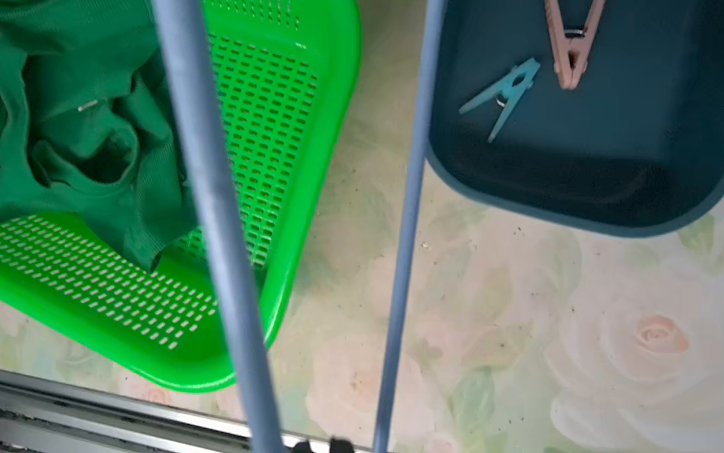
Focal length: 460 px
Not the pixel distance, the real one: how far is the point at <341, 215> from the point at <366, 292>? Tell me briefly.
Answer:
That's roughly 0.058 m.
The point at <67, 397> closer than the point at <450, 212>?
Answer:
no
What depth does the camera see the point at <647, 57> at? Tell me briefly.
Answer:
That's 0.314 m.
Tell me how far into the scene the point at <341, 215> sits, measured from the camera. Tell me briefly.
Answer:
Somewhere near 0.358 m.
In this picture, how far from the camera is the point at <7, 261>? Tell me briefly.
Answer:
The point at <7, 261> sits about 0.313 m away.
Can you tell how far the point at <366, 292> is from the camera? Tell me briefly.
Answer:
0.361 m from the camera.
I need to know if the point at <169, 323> is closer than 0.7 m to the camera.
Answer:
yes
